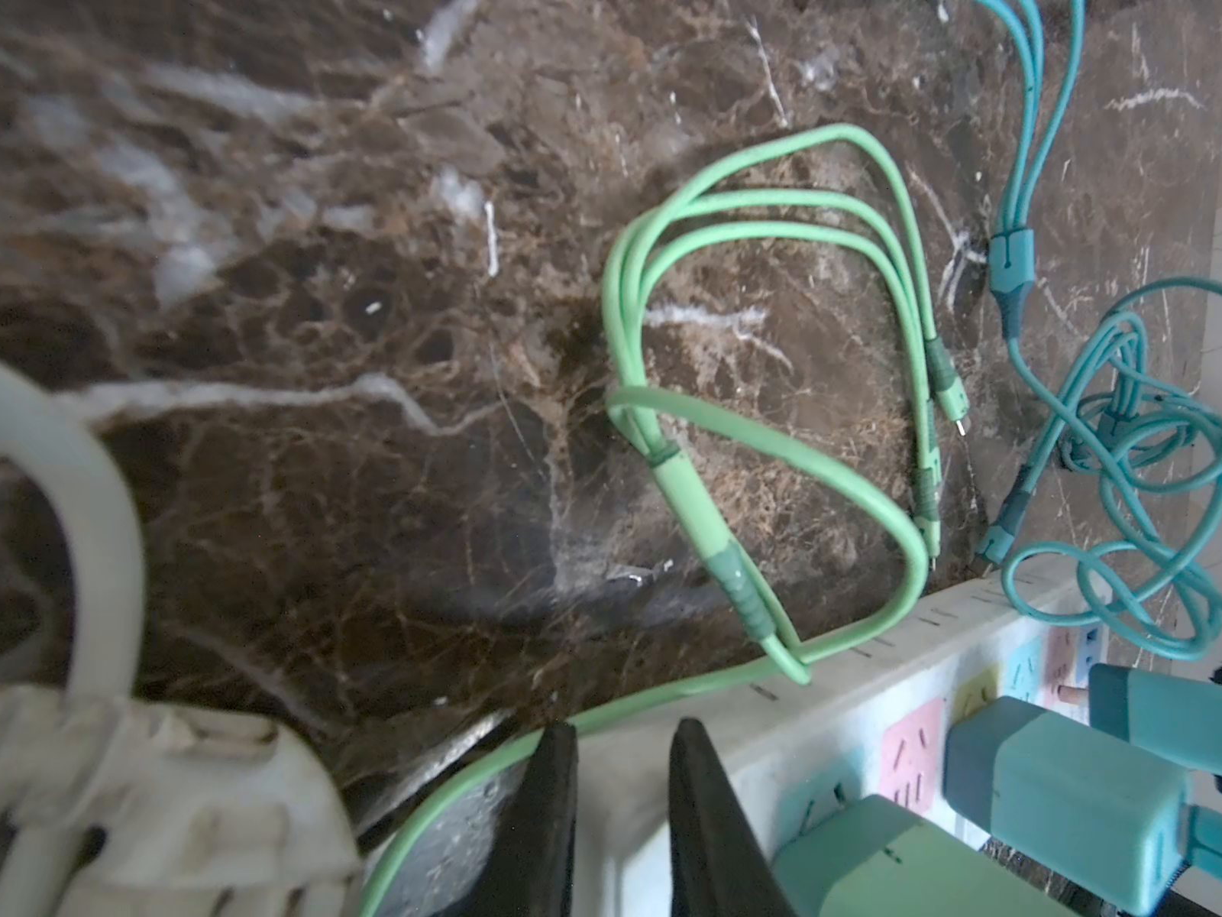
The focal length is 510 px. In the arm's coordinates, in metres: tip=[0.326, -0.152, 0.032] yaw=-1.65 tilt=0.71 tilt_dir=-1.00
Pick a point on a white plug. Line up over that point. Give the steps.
White plug: at (156, 793)
Where the gripper would land: (563, 694)
Error right in the picture ≈ -0.064 m
Error up in the picture ≈ 0.015 m (as if seen from straight overhead; perspective puts the point's pixel below the landing spot)
Picture right, in the arm's axes = (cos(yaw), sin(yaw)) = (cos(-1.65), sin(-1.65)) = (-0.079, -0.997)
Picture up, in the arm's axes = (-sin(yaw), cos(yaw)) = (0.997, -0.079)
Move = error right · picture right + error up · picture up = -0.064 · (-0.079, -0.997) + 0.015 · (0.997, -0.079) = (0.020, 0.063) m
New position = tip + move = (0.326, -0.152) + (0.020, 0.063) = (0.346, -0.089) m
Length of the move = √(0.020² + 0.063²) = 0.066 m
Lined up before moving (within 0.02 m)? 0.066 ≥ 0.02, so no
